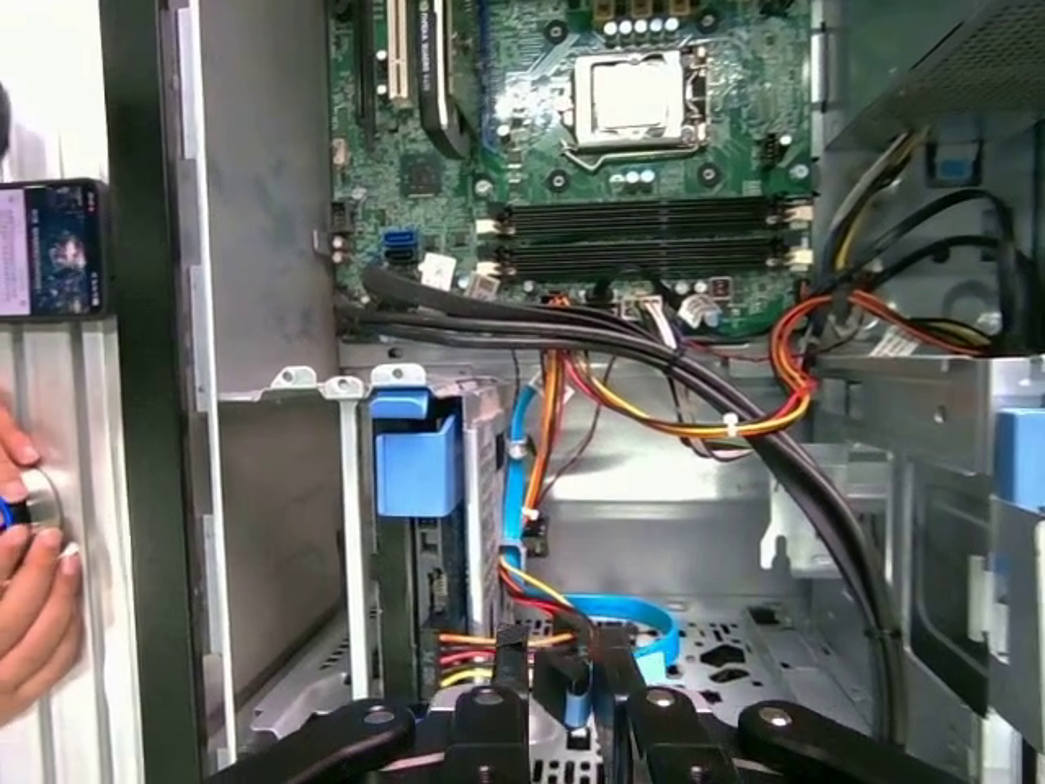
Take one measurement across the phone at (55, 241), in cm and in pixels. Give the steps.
Actual size ~ 8.0 cm
Edge pixels: (55, 182), (55, 320)
Size in the image = 320 - 182 = 138 px
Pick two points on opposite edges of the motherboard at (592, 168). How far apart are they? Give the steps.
Actual size ~ 24.5 cm
Edge pixels: (333, 168), (810, 168)
Size in the image = 810 - 333 = 477 px
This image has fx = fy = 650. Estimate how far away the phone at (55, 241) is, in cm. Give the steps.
Distance = focal length * actual size / size in the image = 650 * 8.0 / 138 = 37.7 cm
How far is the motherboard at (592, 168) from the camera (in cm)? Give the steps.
Distance = focal length * actual size / size in the image = 650 * 24.5 / 477 = 33.4 cm
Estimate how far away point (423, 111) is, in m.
0.27
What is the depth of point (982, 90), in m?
0.26
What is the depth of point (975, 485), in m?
0.19
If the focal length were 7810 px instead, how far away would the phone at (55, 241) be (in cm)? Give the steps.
Distance = focal length * actual size / size in the image = 7810 * 8.0 / 138 = 452.8 cm
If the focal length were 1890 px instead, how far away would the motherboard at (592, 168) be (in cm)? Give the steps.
Distance = focal length * actual size / size in the image = 1890 * 24.5 / 477 = 97.1 cm
